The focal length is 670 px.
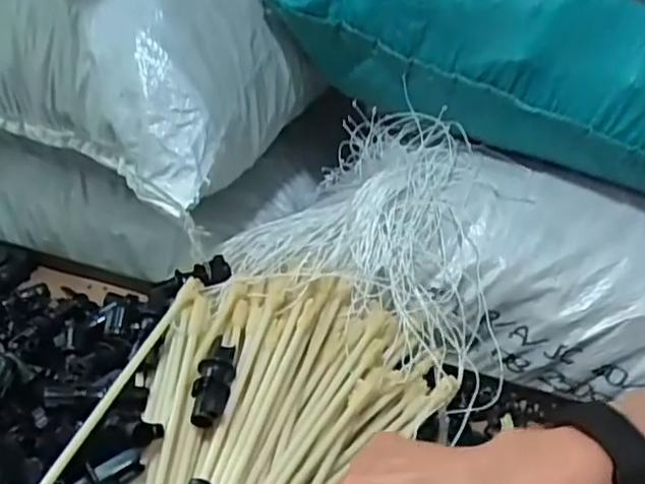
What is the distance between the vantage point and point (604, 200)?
1.965 feet

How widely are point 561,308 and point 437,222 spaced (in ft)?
0.42

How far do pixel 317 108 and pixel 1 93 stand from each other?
321mm

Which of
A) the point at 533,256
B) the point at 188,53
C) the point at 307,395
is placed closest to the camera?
the point at 307,395

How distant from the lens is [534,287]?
575mm

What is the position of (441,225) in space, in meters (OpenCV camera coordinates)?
(0.102, -0.014, 0.580)

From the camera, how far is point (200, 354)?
0.46m

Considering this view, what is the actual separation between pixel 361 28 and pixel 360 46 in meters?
0.04

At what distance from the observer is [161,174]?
1.650 feet

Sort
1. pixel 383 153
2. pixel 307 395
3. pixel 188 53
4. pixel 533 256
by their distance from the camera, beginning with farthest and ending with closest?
pixel 383 153, pixel 533 256, pixel 188 53, pixel 307 395

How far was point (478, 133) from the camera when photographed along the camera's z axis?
2.097ft

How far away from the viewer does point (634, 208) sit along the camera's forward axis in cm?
59.4

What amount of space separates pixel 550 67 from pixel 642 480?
357 mm

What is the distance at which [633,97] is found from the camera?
0.55m

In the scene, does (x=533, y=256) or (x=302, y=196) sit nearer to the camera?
(x=533, y=256)

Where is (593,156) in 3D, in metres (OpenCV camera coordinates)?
(0.237, -0.075, 0.589)

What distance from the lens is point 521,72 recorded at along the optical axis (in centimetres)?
56.3

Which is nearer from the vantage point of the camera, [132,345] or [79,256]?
[132,345]

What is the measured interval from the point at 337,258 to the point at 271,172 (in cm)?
22.9

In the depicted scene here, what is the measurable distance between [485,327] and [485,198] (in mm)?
114

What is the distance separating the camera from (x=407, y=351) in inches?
21.05

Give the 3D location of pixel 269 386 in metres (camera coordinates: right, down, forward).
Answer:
(-0.036, 0.098, 0.454)

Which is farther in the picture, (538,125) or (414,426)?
(538,125)
